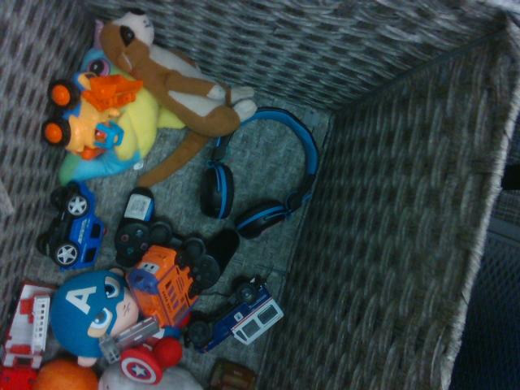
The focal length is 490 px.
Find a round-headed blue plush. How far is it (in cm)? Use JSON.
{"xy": [84, 313], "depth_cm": 52.3}
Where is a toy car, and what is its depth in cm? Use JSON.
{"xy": [71, 241], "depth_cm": 53.2}
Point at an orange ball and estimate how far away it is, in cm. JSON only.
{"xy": [62, 374], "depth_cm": 53.8}
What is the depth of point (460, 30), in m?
0.373
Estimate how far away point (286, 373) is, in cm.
56.8
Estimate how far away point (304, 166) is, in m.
0.639
